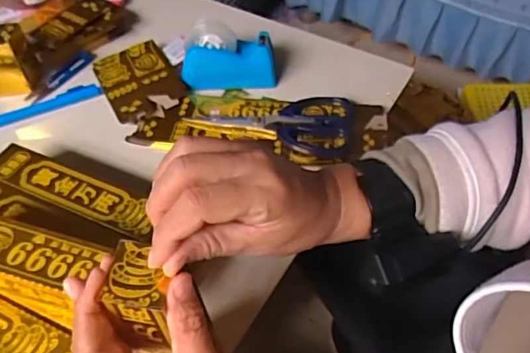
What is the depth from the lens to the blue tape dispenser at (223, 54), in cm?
63.3
